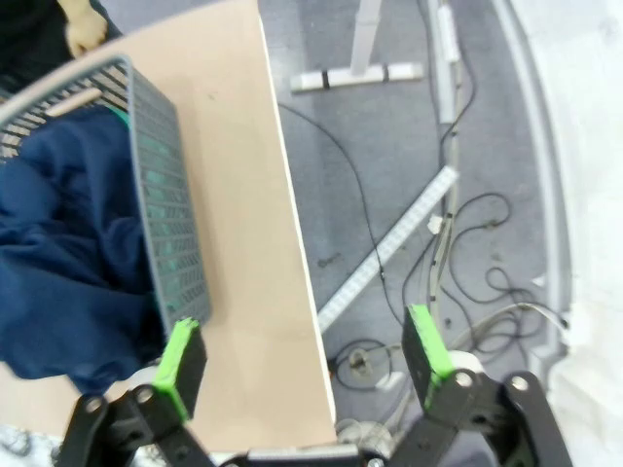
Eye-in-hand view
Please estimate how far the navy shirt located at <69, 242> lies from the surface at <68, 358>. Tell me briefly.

roughly 92 mm

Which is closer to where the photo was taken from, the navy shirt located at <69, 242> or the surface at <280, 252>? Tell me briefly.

The navy shirt located at <69, 242> is in front.

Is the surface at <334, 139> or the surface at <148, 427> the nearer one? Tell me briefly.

The surface at <148, 427> is nearer.

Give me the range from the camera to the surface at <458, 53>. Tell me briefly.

1205 mm.

